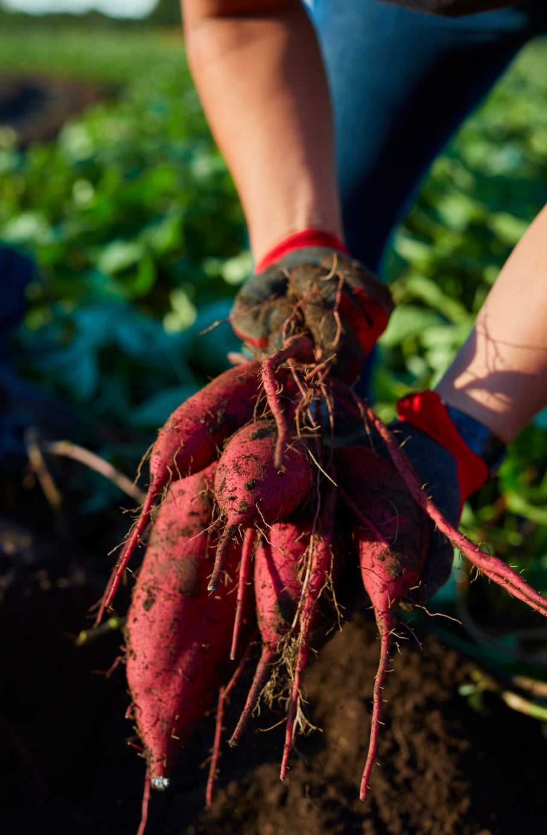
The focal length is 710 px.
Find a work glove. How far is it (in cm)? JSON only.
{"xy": [444, 469], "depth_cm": 47.6}
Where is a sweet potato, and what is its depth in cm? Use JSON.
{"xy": [382, 553], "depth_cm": 43.7}
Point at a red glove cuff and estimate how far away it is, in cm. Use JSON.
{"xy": [446, 437], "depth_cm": 48.8}
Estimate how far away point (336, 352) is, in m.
0.487
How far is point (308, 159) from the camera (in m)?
0.567
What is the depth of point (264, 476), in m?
0.418
